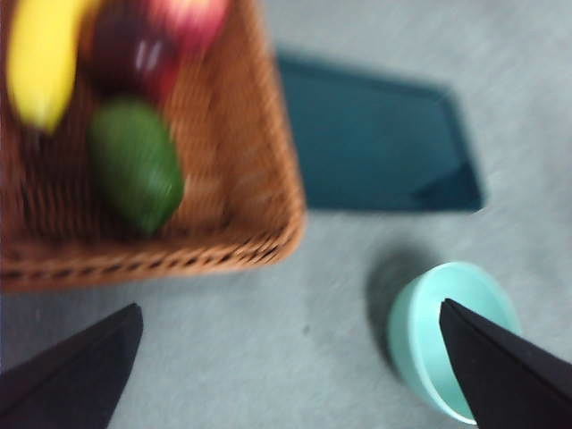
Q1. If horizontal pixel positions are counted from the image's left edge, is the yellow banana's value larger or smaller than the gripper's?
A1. smaller

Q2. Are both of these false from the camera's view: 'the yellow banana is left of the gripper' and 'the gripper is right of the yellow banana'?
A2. no

